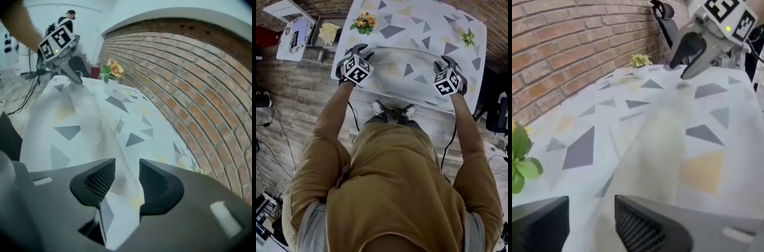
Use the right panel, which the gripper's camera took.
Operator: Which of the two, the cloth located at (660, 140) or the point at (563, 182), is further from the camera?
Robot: cloth located at (660, 140)
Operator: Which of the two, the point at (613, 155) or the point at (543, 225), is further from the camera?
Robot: point at (613, 155)
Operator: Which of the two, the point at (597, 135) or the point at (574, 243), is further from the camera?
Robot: point at (597, 135)
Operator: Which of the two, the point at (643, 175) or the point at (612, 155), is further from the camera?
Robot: point at (612, 155)
